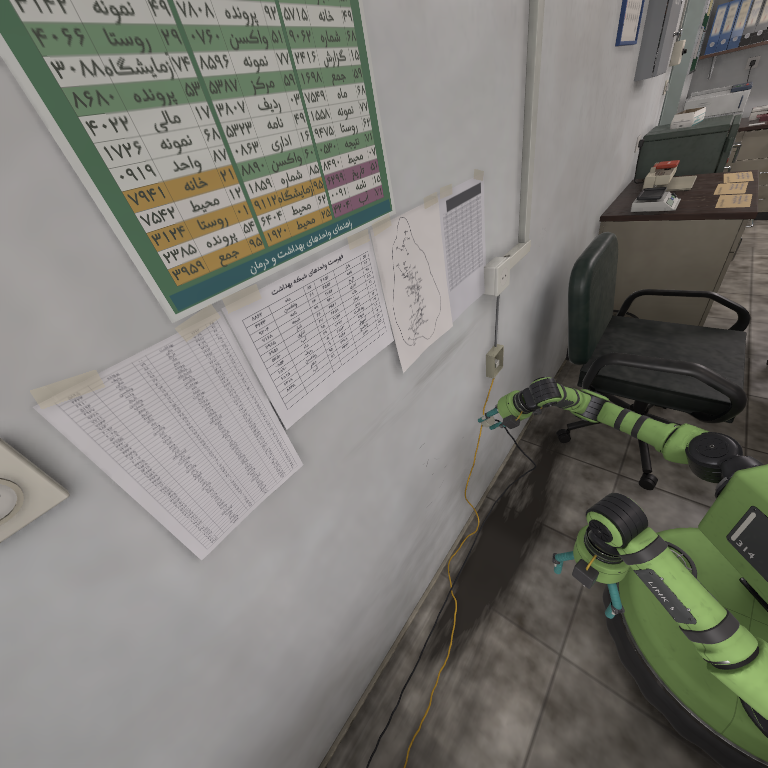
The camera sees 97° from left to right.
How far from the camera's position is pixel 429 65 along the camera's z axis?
57.5 centimetres

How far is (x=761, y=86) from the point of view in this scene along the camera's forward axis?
10.382ft

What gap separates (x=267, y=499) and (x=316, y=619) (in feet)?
1.314

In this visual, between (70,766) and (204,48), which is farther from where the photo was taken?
(70,766)

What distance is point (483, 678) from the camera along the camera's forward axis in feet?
3.467

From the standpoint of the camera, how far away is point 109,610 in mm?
407

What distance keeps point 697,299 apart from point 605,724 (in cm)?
196.1

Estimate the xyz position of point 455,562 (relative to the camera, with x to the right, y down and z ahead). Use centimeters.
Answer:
(28.6, 71.4, 134.3)

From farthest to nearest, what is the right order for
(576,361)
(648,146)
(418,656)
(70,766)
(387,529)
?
(648,146)
(576,361)
(418,656)
(387,529)
(70,766)

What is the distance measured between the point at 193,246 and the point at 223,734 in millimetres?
845

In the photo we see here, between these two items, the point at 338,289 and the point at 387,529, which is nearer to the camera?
the point at 338,289

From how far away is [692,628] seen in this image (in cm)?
45.1

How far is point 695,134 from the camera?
2.061 meters

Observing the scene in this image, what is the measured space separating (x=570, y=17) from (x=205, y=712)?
1.827 meters

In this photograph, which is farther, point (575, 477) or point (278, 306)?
point (575, 477)

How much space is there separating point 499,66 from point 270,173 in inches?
26.40

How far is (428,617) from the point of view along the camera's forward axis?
3.981 feet

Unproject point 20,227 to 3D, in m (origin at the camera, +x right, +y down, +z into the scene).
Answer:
(-0.297, -0.128, 0.274)

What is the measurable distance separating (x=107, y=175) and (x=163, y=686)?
26.25 inches

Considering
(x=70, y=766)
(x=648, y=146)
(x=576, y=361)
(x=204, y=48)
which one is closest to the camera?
(x=204, y=48)

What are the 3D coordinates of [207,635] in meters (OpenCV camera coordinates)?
(-0.280, 0.399, 0.532)

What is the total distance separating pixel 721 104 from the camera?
304.7 centimetres

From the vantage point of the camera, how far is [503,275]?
37.01 inches
